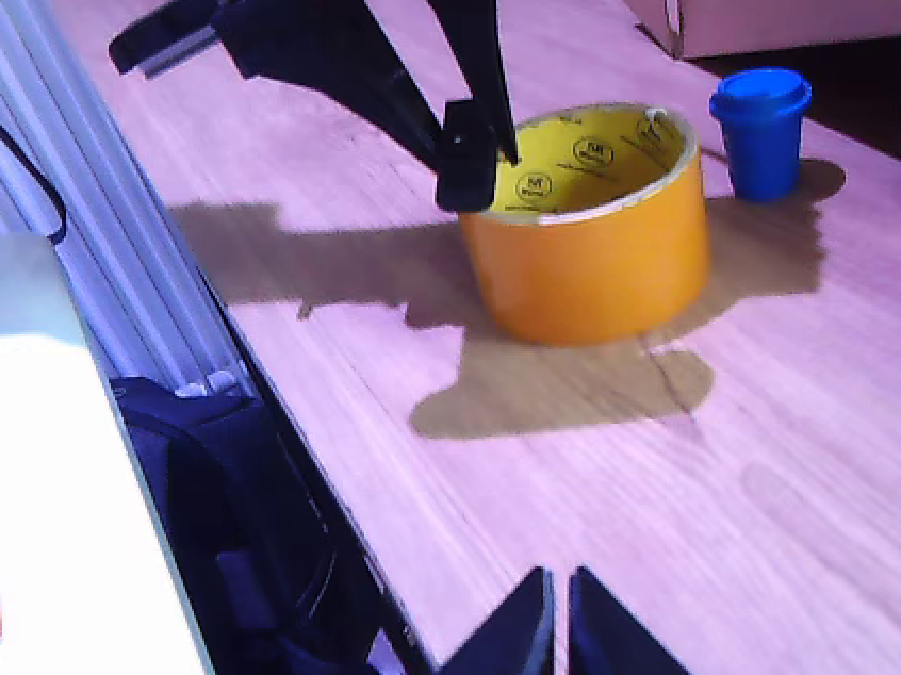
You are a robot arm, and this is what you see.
Roughly how long would you say the blue cap is? (in cm) Just the number. -> 4.9
What's the depth of the blue cap in this frame? (in cm) Just the number. -> 35.6
Give me the width of the tape roll, please. (in cm) Just the number. -> 8.0
Looking at the blue cap, how wide is it? (in cm) Just the number. -> 2.9
What is the true 3D distance from the blue cap at (765, 133) to the tape roll at (584, 222)? (in cm) Just the number. -> 9.9
What depth does the camera see the tape roll at? (in cm) Just the number. -> 29.8
